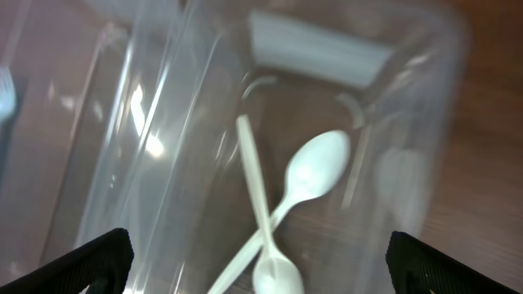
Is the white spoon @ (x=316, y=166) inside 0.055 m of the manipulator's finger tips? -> No
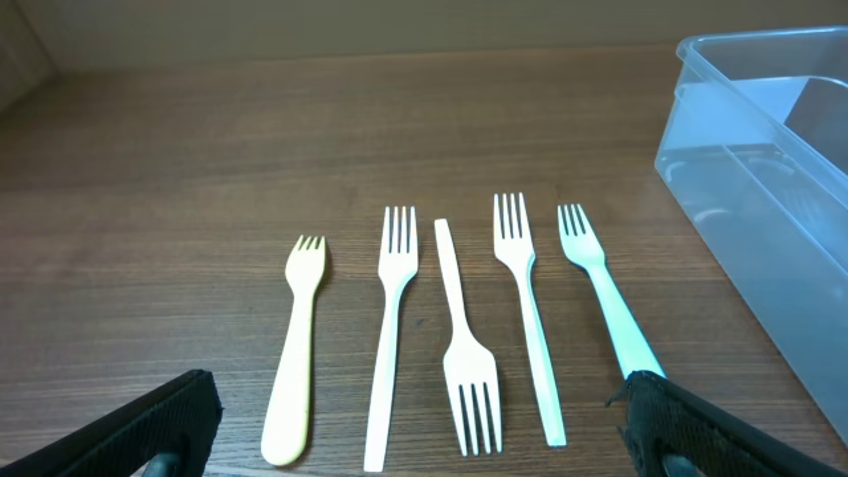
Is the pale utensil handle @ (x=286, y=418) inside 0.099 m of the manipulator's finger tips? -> No
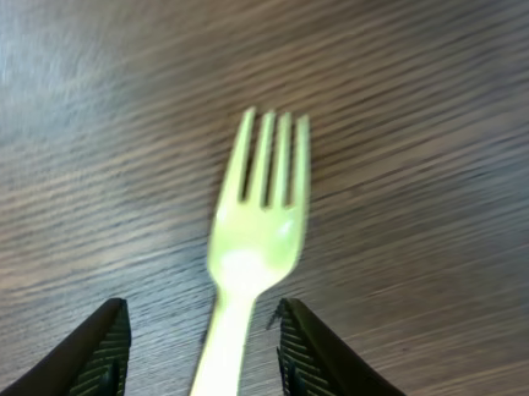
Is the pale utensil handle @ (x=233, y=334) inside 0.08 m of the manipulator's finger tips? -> Yes
